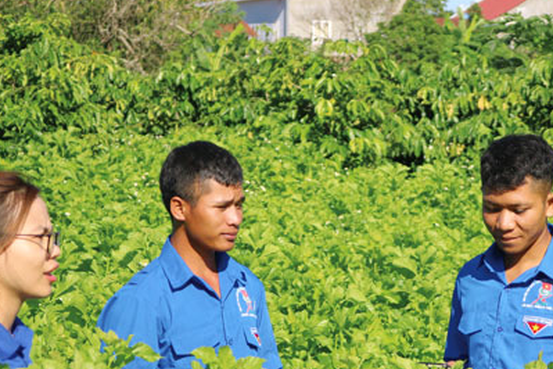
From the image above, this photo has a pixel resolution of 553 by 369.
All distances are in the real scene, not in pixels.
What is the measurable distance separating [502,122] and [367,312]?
341 inches

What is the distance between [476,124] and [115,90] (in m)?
5.42

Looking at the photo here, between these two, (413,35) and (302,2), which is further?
(302,2)

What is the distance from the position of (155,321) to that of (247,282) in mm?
512

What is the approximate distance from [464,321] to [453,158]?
947 cm

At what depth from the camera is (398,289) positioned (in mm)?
5248

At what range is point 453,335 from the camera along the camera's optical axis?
3.56 metres

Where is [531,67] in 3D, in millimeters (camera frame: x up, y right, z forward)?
(1782, 3864, 13305)

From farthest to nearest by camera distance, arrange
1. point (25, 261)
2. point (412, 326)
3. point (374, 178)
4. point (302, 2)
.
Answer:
point (302, 2) > point (374, 178) > point (412, 326) > point (25, 261)

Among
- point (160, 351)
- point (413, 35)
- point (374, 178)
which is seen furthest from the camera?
point (413, 35)

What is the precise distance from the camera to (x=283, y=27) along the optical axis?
170 ft

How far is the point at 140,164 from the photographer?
11.2 metres

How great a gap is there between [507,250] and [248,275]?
1054 millimetres

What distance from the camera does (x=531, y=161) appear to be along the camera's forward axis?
11.3ft

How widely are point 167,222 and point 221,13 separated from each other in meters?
27.6

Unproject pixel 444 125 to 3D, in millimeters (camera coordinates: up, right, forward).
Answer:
(876, 2485, 13077)

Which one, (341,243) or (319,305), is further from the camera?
(341,243)

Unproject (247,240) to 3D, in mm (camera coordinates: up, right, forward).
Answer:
(-390, -199, 6191)

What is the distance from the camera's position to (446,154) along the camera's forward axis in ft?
41.6

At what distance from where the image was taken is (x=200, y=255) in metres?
3.50

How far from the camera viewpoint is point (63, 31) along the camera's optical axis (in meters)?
23.1

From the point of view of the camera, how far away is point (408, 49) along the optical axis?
102ft
